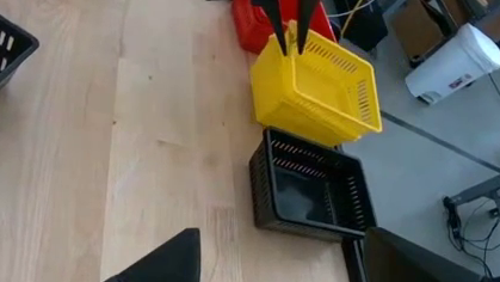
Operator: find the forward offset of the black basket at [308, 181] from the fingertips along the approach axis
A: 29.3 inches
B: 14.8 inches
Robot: B: 14.8 inches
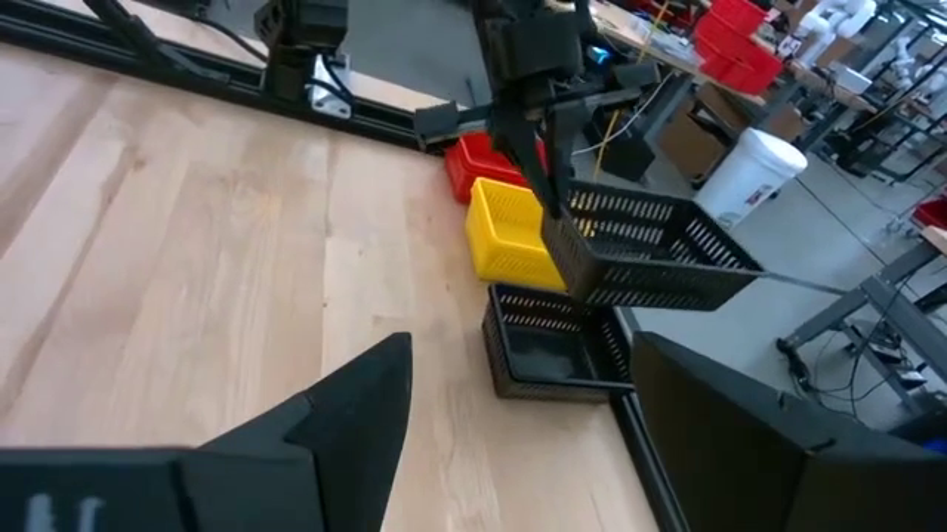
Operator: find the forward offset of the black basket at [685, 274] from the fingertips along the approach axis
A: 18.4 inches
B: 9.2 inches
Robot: B: 9.2 inches
